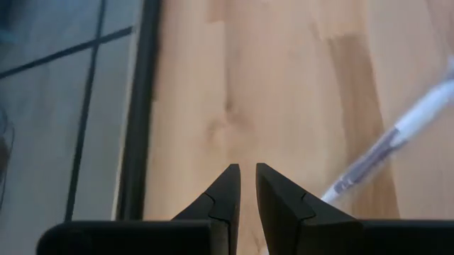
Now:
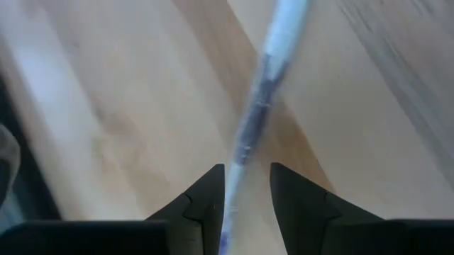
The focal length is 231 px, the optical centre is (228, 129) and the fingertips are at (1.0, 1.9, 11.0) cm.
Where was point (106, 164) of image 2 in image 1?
[212, 144]
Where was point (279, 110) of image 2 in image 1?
[385, 168]
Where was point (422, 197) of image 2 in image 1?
out of view
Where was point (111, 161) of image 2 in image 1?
[220, 143]
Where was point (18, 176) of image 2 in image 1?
[128, 124]
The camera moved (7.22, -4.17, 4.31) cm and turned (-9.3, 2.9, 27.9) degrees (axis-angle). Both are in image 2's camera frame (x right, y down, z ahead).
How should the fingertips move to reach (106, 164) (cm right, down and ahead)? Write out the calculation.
Same point in image 1: (212, 144)
Lens distortion: small
Without the rotation = (212, 144) rotated by (9.3, -2.9, -27.9) degrees = (201, 116)
Disparity in x = 201 - 106 = 95 px
Pixels from centre = 201 - 228 = -27 px
Depth = (focal length × move right - pixels from centre × move ahead) / disparity = (231 × 7.22 - (-27) × 4.31) / 95 = (1667.82 - (-116.37)) / 95 = 1784.19 / 95 = 18.8 cm
Right of the camera ≈ -10.1 cm
Down from the camera ≈ 2.9 cm
From the fingertips = (right, down, depth) - fingertips = (-10.1, 2.9, 18.8) - (1.0, 1.9, 11.0) = (-11.1, 1.0, 7.8) cm
Would the fingertips close on that exact spot? no
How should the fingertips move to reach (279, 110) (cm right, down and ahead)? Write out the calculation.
Same point in image 1: (385, 168)
Lens distortion: small
Without the rotation = (385, 168) rotated by (9.3, -2.9, -27.9) degrees = (362, 58)
Disparity in x = 362 - 279 = 83 px
Pixels from centre = 362 - 228 = 134 px
Depth = (focal length × move right - pixels from centre × move ahead) / disparity = (231 × 7.22 - 134 × 4.31) / 83 = (1667.82 - 577.54) / 83 = 1090.28 / 83 = 13.1 cm
Right of the camera = (x - centre x) × depth / focal length = (279 - 228) × 13.1 / 231 = 2.9 cm
Down from the camera = (y - centre y) × depth / focal length = (110 - 129) × 13.1 / 231 = -1.1 cm
From the fingertips = (right, down, depth) - fingertips = (2.9, -1.1, 13.1) - (1.0, 1.9, 11.0) = (1.9, -3.0, 2.1) cm
Would the fingertips close on that exact spot? no
